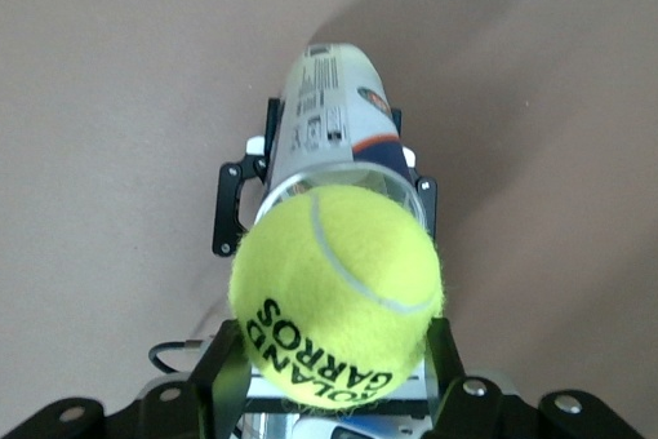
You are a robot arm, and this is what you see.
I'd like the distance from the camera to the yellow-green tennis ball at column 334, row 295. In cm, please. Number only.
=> 12.8
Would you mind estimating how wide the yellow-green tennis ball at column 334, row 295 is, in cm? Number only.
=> 5.9
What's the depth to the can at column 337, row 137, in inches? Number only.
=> 8.2
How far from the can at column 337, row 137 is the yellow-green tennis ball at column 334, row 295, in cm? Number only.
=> 9.2
